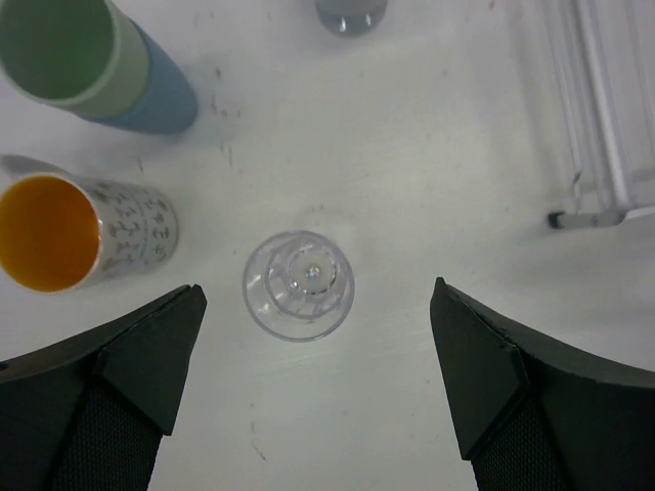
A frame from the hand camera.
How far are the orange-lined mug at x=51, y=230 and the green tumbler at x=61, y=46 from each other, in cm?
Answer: Estimated: 13.1 centimetres.
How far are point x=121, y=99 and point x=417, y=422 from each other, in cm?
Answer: Estimated: 36.9 centimetres.
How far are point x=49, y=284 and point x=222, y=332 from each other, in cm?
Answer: Estimated: 15.7 centimetres.
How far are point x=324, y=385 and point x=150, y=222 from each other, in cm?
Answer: Estimated: 22.0 centimetres.
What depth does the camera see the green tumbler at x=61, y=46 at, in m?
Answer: About 0.265 metres.
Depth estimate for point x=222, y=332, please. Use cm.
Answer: The depth is 39.4 centimetres.
